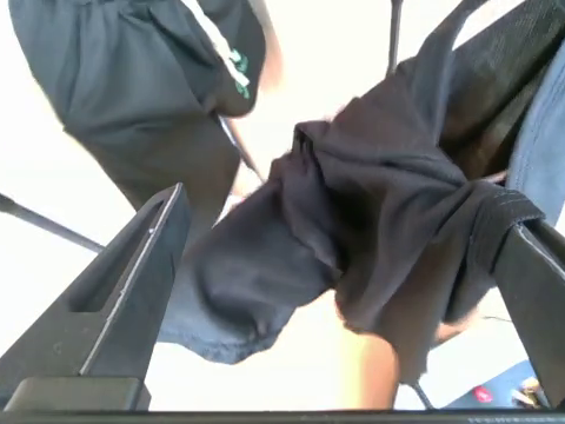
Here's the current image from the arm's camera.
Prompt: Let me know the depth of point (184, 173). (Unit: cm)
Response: 50.9

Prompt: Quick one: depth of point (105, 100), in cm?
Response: 35.4

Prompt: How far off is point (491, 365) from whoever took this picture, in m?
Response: 0.857

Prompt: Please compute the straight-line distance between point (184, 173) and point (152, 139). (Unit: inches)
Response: 3.6

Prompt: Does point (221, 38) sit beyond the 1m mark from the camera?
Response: No

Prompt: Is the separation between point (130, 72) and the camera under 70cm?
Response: Yes

